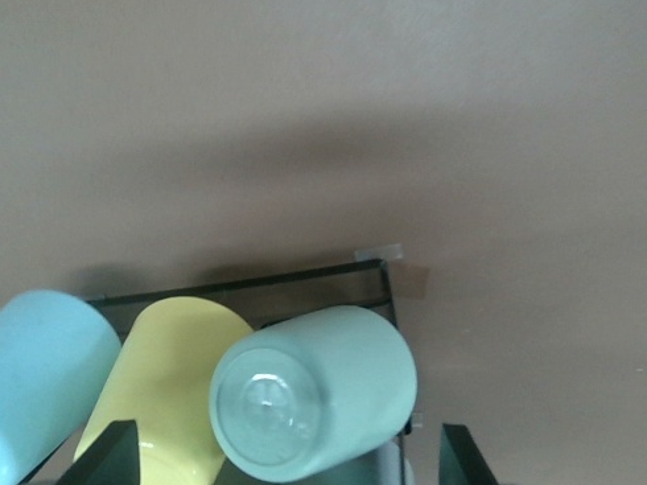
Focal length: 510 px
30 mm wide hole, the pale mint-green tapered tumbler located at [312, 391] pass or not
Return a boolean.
False
